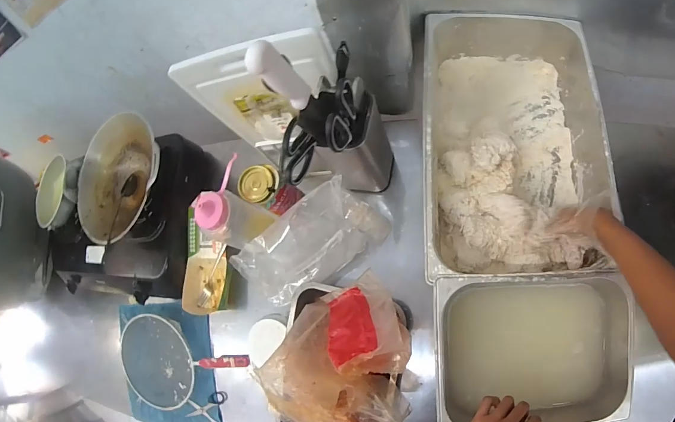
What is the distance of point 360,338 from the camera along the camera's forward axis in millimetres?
489

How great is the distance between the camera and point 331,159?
0.637 meters

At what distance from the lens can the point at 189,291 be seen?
2.468ft

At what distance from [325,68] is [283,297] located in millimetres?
417

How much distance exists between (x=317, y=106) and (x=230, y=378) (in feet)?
1.916

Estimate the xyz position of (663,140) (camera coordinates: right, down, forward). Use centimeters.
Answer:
(67.9, -17.1, 54.5)

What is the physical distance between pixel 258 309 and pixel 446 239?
0.418 meters

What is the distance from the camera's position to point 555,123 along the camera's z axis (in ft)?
2.170

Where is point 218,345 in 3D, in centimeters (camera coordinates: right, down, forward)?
(-29.6, 29.5, 78.6)

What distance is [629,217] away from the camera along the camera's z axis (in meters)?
0.592

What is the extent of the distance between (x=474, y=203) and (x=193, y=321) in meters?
0.659

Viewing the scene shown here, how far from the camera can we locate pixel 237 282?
797mm

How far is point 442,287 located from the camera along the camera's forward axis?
51.4 cm

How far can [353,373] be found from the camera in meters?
0.456

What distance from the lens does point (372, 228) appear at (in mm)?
682

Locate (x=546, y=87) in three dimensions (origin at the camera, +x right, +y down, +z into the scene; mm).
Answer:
(444, -287, 685)

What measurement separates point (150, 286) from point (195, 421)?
32.1 centimetres
